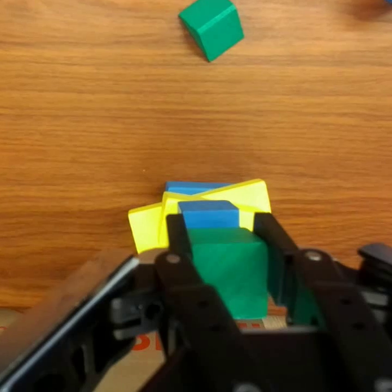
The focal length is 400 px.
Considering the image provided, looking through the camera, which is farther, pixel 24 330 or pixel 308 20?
pixel 308 20

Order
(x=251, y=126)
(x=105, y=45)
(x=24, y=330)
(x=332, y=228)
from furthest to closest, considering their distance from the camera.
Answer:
(x=332, y=228) > (x=251, y=126) > (x=105, y=45) > (x=24, y=330)

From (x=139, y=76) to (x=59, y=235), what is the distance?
136 millimetres

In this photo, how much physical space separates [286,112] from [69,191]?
17.3cm

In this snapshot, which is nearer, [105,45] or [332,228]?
[105,45]

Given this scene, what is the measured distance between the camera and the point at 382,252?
0.447 feet

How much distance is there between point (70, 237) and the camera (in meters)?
0.306

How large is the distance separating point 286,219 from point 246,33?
0.142 m

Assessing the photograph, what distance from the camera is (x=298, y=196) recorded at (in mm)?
319

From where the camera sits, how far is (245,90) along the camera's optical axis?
297mm

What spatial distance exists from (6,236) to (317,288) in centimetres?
26.3

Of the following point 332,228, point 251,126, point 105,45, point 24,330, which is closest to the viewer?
point 24,330

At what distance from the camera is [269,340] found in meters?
0.094

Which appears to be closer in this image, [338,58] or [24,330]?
[24,330]

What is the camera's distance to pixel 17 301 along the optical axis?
0.312 meters

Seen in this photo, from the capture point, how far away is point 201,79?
29.2 centimetres

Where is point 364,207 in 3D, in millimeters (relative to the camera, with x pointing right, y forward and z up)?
(131, 326, -9)

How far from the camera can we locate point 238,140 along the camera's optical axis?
0.304m

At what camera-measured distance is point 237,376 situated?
0.074 m

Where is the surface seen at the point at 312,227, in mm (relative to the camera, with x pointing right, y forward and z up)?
(91, 325, -25)

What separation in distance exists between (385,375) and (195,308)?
4.1cm

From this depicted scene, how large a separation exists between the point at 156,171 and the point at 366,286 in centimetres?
19.4

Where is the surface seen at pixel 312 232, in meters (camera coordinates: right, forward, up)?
(0.091, 0.326, -0.029)
